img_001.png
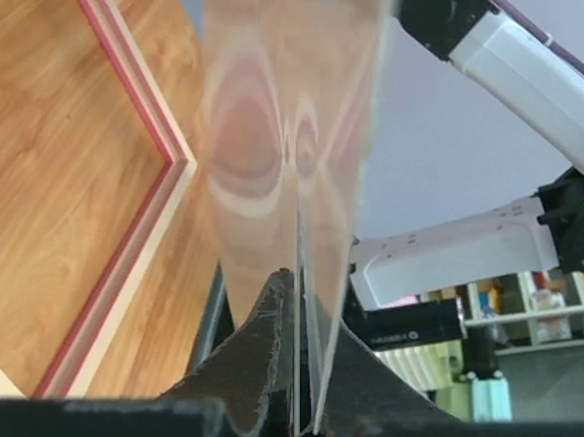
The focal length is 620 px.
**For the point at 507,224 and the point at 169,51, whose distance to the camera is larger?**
point at 169,51

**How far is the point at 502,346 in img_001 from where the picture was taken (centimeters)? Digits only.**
442.0

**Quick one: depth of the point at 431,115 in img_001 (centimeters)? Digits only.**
86.5

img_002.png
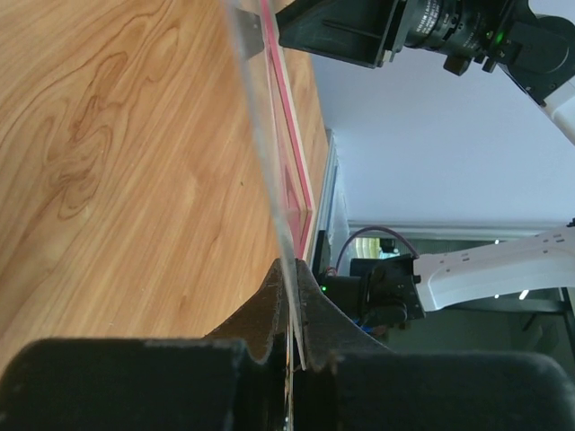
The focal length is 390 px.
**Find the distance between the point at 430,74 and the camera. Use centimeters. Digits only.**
60.0

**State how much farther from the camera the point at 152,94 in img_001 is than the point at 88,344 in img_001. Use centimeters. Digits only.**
14.3

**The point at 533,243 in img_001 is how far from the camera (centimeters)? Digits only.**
56.9

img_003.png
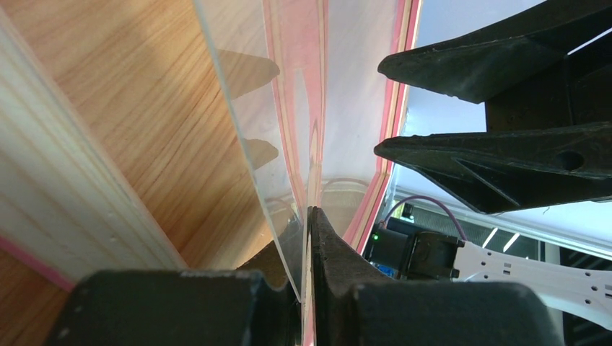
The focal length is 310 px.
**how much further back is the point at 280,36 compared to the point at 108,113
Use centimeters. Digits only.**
5.3

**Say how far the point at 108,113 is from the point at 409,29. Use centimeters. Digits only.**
30.7

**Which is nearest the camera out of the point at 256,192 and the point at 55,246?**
point at 55,246

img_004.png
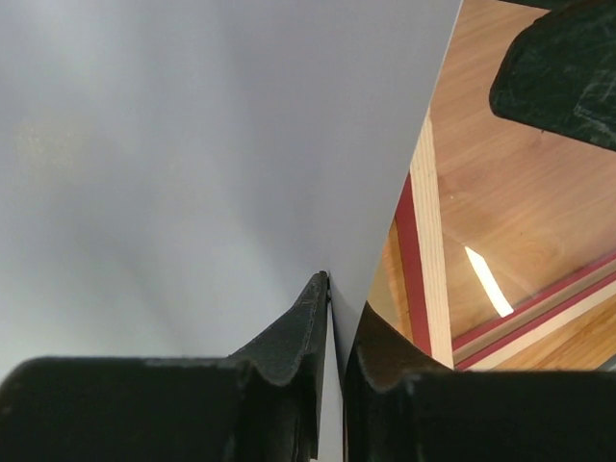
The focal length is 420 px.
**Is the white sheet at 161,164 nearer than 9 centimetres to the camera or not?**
no

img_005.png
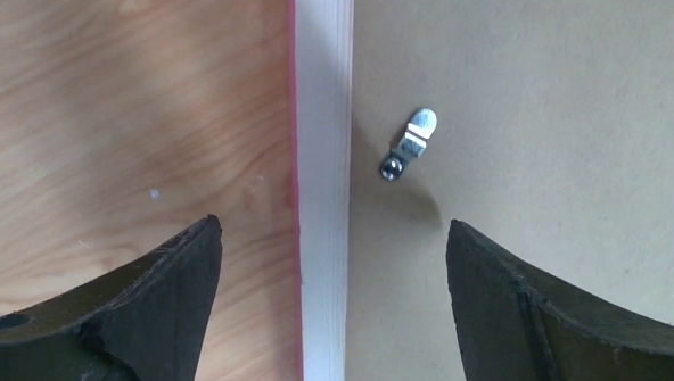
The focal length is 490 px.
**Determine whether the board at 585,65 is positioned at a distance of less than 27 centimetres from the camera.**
yes

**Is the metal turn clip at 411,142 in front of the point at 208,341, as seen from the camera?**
yes

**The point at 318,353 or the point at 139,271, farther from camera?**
point at 318,353

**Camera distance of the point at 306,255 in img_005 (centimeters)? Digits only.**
16.6

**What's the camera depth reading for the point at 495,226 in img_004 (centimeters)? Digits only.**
24.8

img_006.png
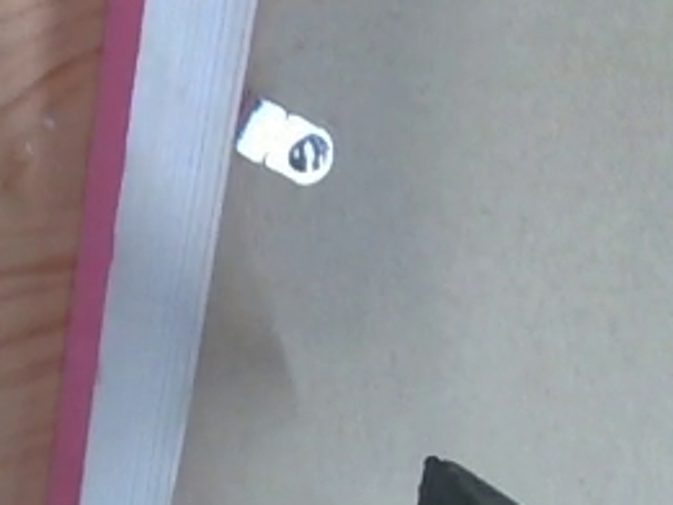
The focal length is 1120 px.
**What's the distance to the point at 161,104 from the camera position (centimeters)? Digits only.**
15.1

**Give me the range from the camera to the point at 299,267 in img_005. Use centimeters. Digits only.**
16.9

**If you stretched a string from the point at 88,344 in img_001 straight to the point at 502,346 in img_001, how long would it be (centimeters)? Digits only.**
439.2

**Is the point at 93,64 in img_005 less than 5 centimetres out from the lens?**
no

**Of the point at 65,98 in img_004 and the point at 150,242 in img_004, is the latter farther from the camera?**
yes

